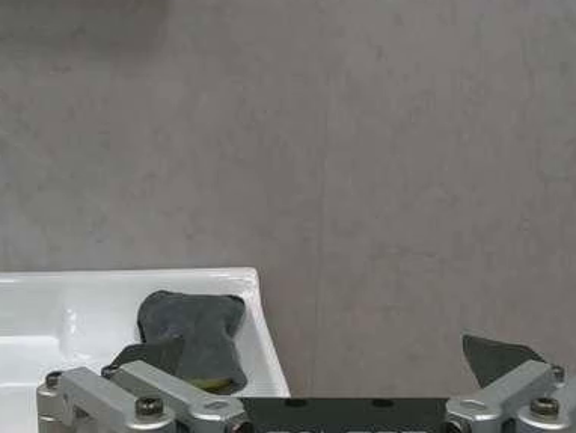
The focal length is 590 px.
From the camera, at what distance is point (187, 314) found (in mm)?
606

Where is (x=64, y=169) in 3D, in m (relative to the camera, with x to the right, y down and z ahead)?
(-0.241, -0.051, 0.635)

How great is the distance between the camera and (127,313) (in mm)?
654

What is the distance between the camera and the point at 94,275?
0.661 m

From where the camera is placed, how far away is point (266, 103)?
2.140 ft

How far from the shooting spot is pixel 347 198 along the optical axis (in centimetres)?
70.0

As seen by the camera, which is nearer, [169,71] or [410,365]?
[169,71]

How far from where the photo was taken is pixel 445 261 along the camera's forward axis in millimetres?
743

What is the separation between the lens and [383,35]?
0.651 metres

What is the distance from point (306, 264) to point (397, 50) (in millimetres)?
271

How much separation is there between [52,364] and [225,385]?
0.681 feet

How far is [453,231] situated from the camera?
2.405 ft

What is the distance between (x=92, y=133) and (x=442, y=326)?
1.618ft

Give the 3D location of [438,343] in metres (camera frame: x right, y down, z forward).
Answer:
(0.198, 0.167, 0.776)

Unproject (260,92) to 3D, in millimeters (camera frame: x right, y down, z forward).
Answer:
(-31, -136, 648)

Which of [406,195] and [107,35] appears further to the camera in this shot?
[406,195]

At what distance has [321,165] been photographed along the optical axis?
684 millimetres

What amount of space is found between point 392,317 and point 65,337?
39.3 centimetres

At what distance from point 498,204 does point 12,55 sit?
1.895ft

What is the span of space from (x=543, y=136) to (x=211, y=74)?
1.333ft
